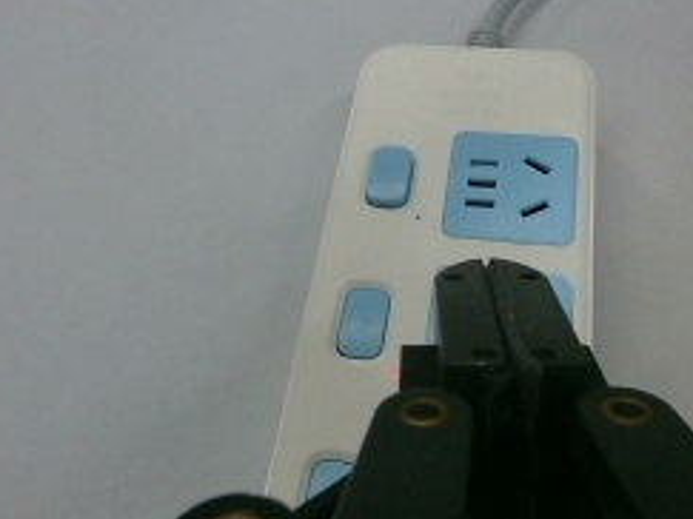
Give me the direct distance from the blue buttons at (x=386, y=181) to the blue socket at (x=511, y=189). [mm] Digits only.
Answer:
34
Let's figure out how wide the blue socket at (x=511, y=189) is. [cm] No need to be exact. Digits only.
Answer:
3
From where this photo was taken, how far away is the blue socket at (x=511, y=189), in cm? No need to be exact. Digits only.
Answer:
16
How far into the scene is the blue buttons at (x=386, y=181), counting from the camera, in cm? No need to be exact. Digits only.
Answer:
17
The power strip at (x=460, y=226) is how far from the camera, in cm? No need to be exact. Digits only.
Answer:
16
